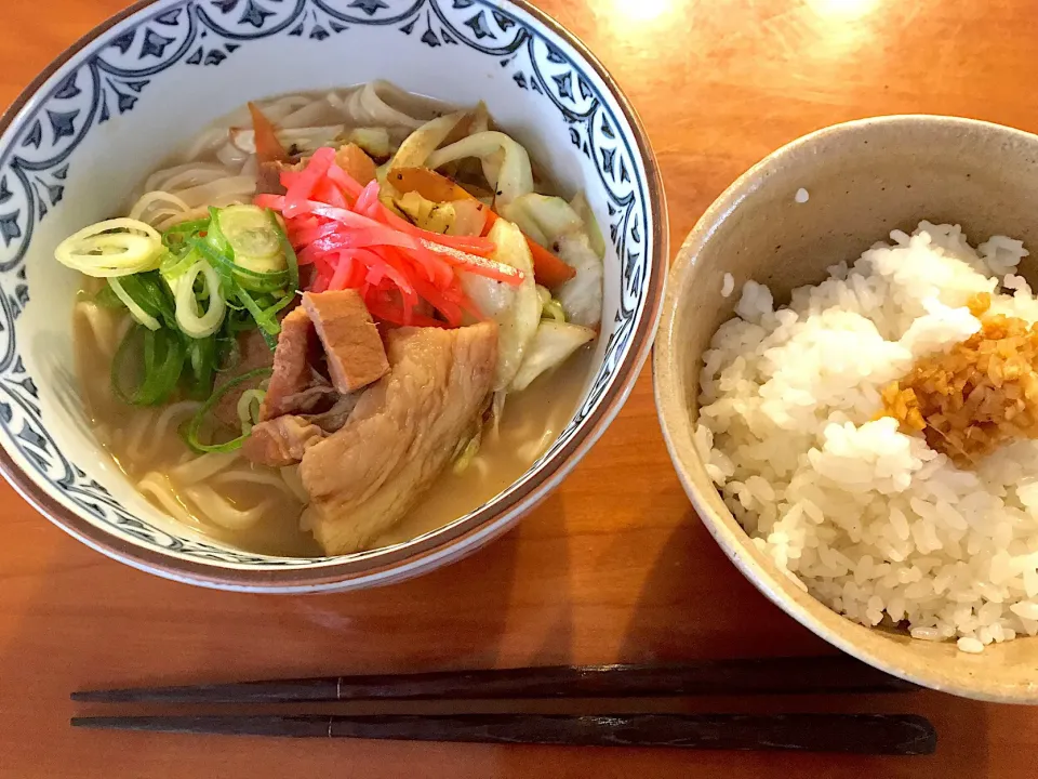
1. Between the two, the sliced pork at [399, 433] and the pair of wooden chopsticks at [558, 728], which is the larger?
my pick is the pair of wooden chopsticks
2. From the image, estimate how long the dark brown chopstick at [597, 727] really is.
It comes to about 20.8 cm.
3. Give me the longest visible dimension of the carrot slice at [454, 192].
Best guess, 5.7 cm.
